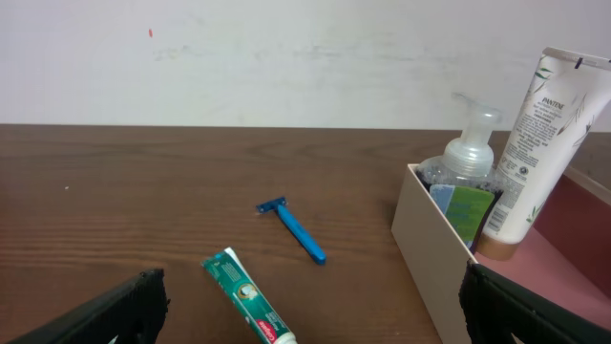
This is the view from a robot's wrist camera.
Q1. How should I move — left/right, up/down — so the gripper aims at the tube at column 569, row 90? A rough figure will do.
A1. right 217 mm; up 22 mm

Q2. Would the tube at column 569, row 90 remain out ahead of the end effector after it moves 90 mm forward? Return a boolean.
A2. true

